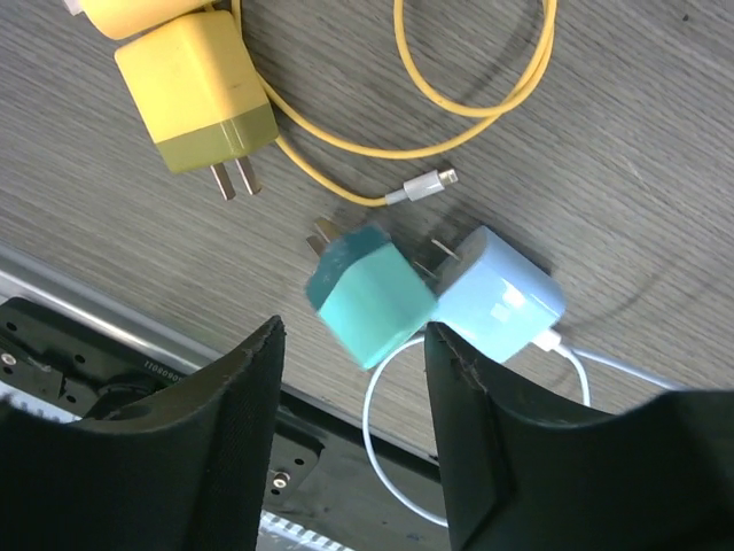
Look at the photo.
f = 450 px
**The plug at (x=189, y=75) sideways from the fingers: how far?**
Left by 2.1 in.

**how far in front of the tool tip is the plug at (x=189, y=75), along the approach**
2.3 in.

